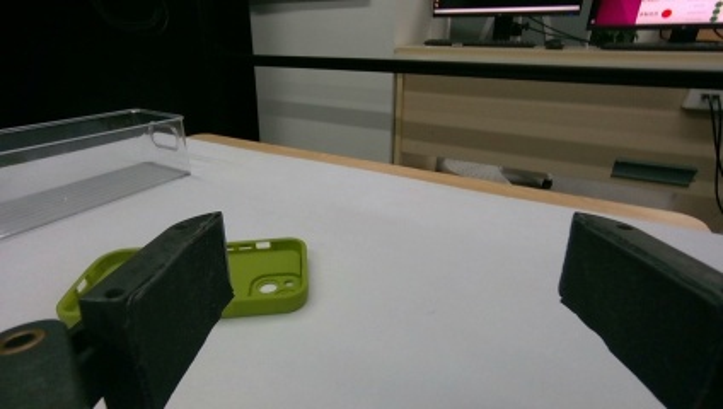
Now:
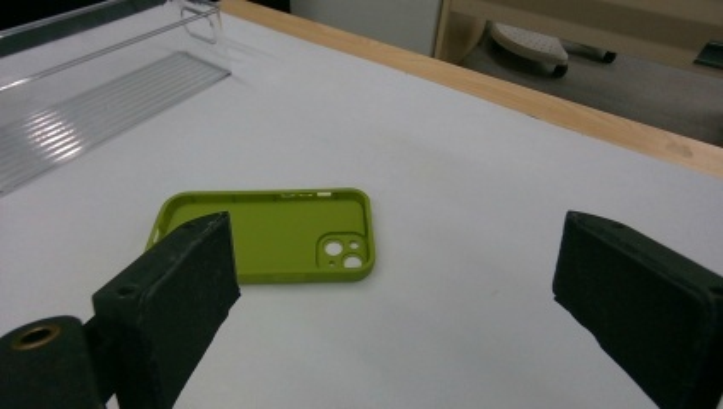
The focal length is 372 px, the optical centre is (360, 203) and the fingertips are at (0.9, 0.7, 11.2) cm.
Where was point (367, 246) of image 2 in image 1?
[302, 281]
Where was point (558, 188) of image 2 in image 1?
[507, 237]
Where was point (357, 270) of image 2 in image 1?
[292, 294]
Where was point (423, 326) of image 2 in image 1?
[358, 344]
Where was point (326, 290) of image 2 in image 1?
[256, 321]
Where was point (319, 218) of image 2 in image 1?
[255, 265]
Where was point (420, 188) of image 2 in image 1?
[358, 239]
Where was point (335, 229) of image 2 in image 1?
[270, 271]
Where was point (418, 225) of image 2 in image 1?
[355, 266]
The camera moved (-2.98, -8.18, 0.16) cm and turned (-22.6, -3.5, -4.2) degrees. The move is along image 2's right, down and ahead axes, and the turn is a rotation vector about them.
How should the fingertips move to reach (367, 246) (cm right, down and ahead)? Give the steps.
Match in image 1: (302, 281)
Lens distortion: small
Without the rotation = (302, 281) rotated by (22.6, 3.5, 4.2) degrees = (325, 129)
Parallax in y = 129 - 246 = -117 px
Pixels from centre = 129 - 203 = -74 px
Depth = (focal length * move down - pixels from centre * move ahead) / parallax = (372 * (-8.18) - (-74) * 0.16) / (-117) = (-3042.96 - (-11.84)) / (-117) = -3031.12 / (-117) = 25.9 cm
Right of the camera = (x - centre x) * depth / focal length = (367 - 360) * 25.9 / 372 = 0.5 cm
Down from the camera = (y - centre y) * depth / focal length = (246 - 203) * 25.9 / 372 = 3.0 cm
Offset = (right, down, depth) - fingertips = (0.5, 3.0, 25.9) - (0.9, 0.7, 11.2) = (-0.4, 2.3, 14.7) cm
Between the fingers? no
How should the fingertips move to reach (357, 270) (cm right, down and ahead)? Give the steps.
Match in image 1: (292, 294)
Lens distortion: small
Without the rotation = (292, 294) rotated by (22.6, 3.5, 4.2) degrees = (315, 141)
Parallax in y = 141 - 270 = -129 px
Pixels from centre = 141 - 203 = -62 px
Depth = (focal length * move down - pixels from centre * move ahead) / parallax = (372 * (-8.18) - (-62) * 0.16) / (-129) = (-3042.96 - (-9.92)) / (-129) = -3033.04 / (-129) = 23.5 cm
Right of the camera = (x - centre x) * depth / focal length = (357 - 360) * 23.5 / 372 = -0.2 cm
Down from the camera = (y - centre y) * depth / focal length = (270 - 203) * 23.5 / 372 = 4.2 cm
Offset = (right, down, depth) - fingertips = (-0.2, 4.2, 23.5) - (0.9, 0.7, 11.2) = (-1.1, 3.5, 12.3) cm
Between the fingers? no
